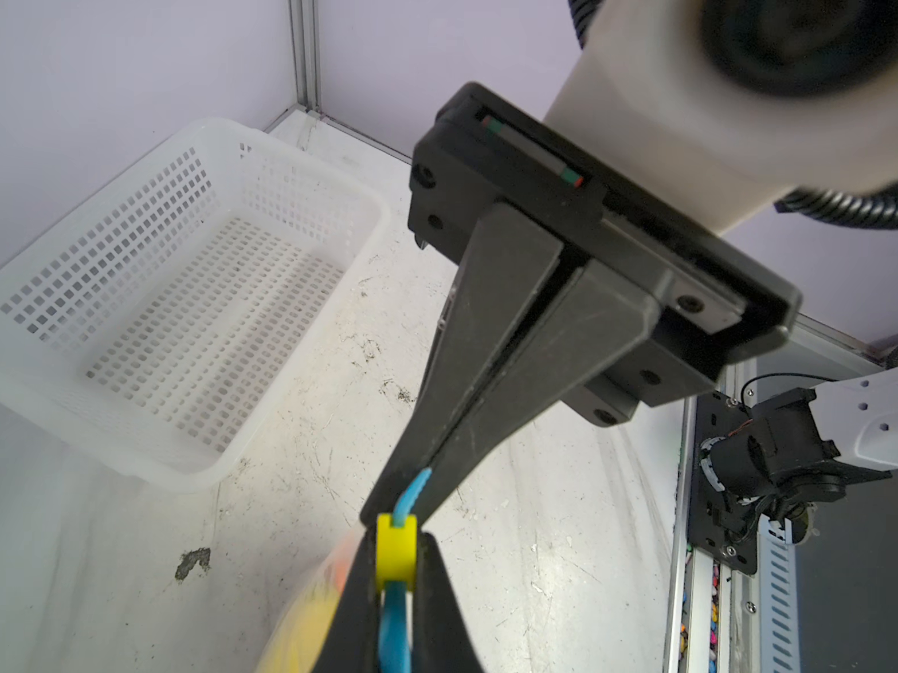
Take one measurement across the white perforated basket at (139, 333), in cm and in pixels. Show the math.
Physical span: about 35.6 cm
Edges: (63, 439), (256, 131)
Apparent span = sqrt((256 - 63)^2 + (439 - 131)^2) = 363 px
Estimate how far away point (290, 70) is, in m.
0.652
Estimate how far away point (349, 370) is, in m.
0.459
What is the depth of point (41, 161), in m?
0.376
